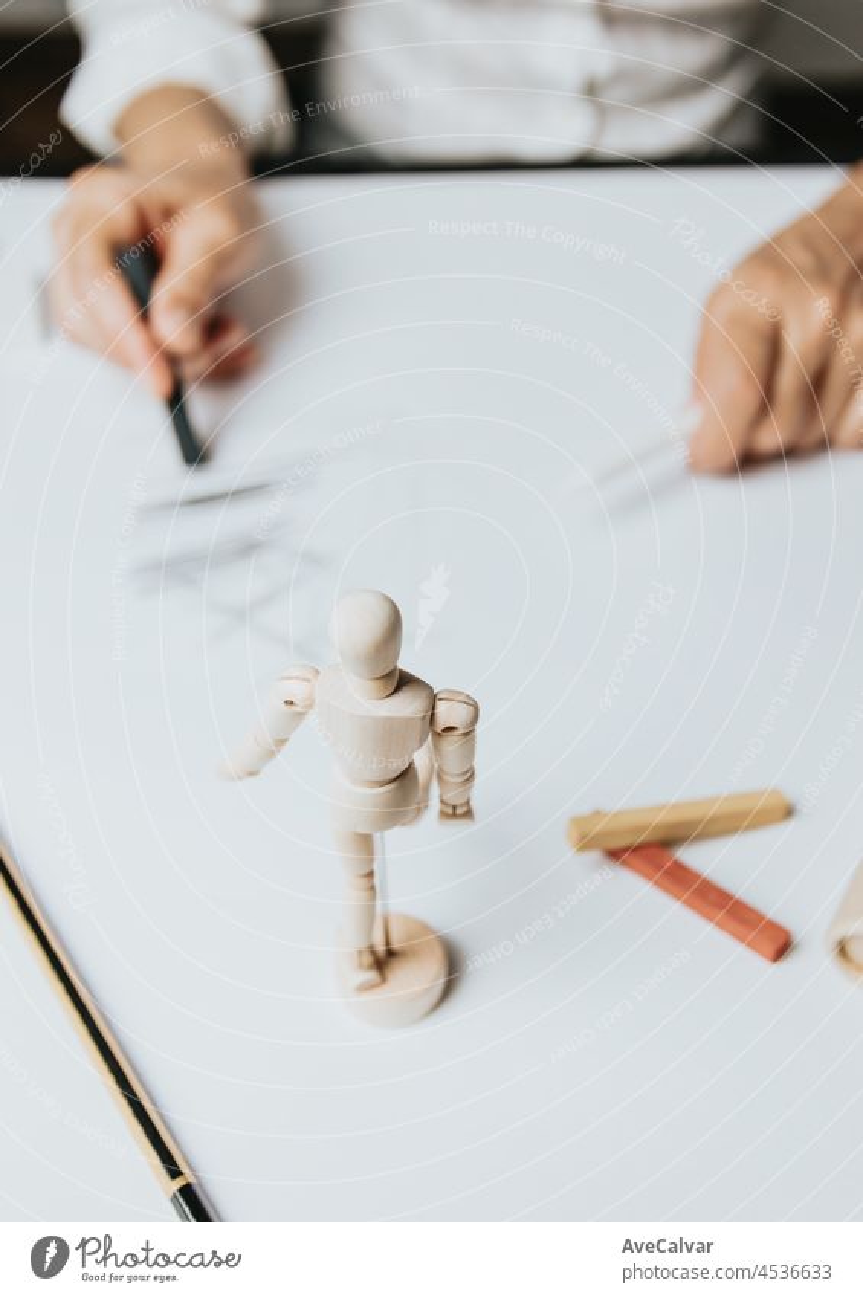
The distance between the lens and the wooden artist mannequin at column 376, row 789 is 556 mm.
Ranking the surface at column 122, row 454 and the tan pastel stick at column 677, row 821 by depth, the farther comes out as the surface at column 122, row 454.
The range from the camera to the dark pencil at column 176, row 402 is 742 mm.
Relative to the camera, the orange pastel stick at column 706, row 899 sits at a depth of 621 mm.
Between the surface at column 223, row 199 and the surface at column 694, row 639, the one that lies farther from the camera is the surface at column 223, row 199.
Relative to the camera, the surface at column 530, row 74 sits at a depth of 864 mm.
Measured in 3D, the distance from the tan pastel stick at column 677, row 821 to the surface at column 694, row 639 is 86 mm.
